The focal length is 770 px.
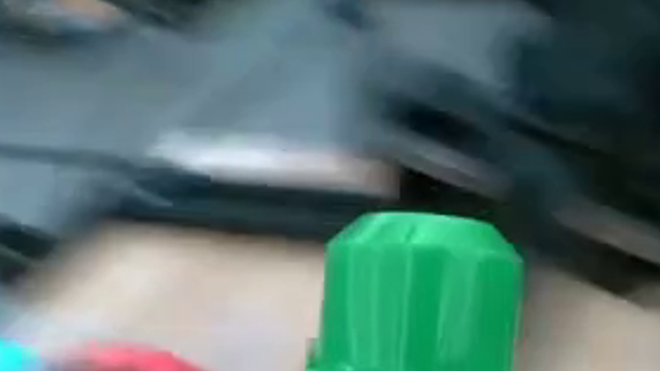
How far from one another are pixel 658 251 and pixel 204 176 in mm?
488

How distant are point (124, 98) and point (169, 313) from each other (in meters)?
3.080

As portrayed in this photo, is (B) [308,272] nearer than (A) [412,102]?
No

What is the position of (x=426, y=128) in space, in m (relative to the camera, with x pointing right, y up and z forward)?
(0.027, 0.015, 0.214)

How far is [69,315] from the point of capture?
506 millimetres

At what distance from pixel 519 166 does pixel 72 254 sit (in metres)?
0.457

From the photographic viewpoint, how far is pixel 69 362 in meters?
0.326

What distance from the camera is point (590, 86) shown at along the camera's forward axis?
20.3 cm

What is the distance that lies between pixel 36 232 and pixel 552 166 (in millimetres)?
467

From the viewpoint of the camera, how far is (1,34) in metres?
4.227

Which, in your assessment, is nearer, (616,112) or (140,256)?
(616,112)

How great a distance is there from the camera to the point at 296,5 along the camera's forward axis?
4421 mm

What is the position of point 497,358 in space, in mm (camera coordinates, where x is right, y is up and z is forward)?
(21, -21, 92)

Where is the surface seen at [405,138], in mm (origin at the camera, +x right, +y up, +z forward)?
(21, 13, 220)

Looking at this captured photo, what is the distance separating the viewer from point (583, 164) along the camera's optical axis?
0.666 feet

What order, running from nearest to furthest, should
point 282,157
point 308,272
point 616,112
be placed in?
point 616,112, point 308,272, point 282,157

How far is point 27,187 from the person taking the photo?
8.898ft

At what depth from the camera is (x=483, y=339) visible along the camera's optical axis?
0.302ft

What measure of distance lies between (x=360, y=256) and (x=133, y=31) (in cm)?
440.7

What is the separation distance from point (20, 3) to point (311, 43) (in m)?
1.598

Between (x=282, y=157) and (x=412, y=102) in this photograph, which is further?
(x=282, y=157)

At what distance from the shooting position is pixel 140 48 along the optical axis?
4.043 meters

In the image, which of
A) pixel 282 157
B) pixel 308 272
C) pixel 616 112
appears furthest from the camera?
pixel 282 157
